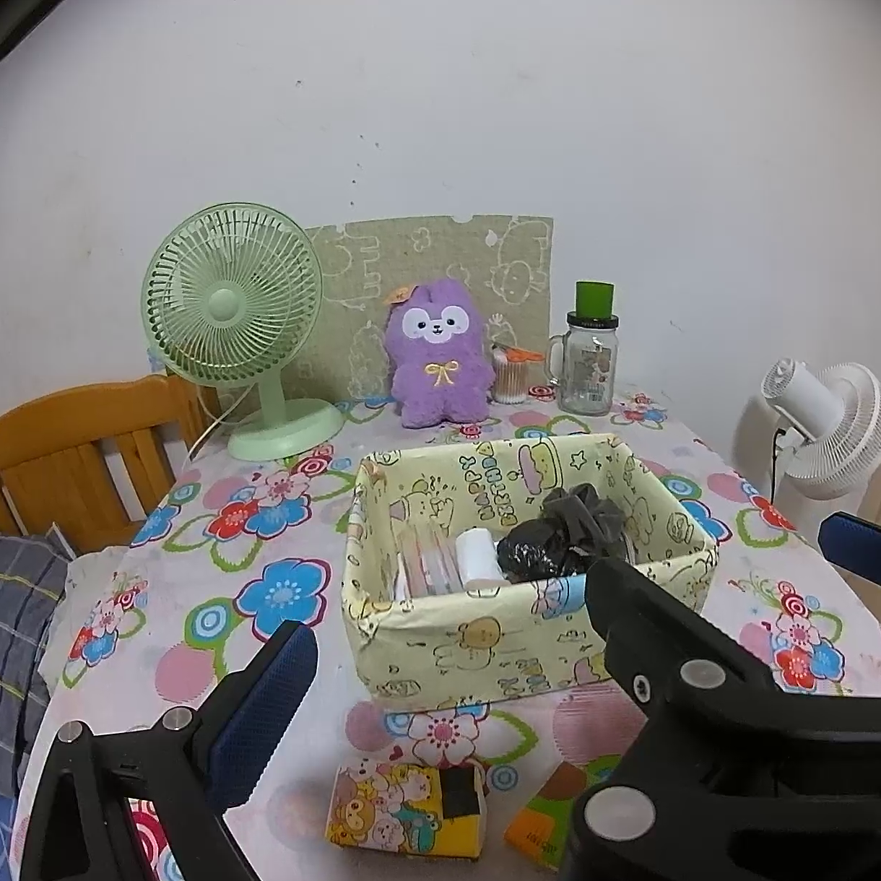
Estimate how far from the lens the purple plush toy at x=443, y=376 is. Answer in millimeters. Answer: 555 mm
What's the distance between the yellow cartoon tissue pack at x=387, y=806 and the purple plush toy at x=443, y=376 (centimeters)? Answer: 49 cm
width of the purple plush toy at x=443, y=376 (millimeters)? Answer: 123 mm
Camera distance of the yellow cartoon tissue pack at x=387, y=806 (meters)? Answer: 0.17 m
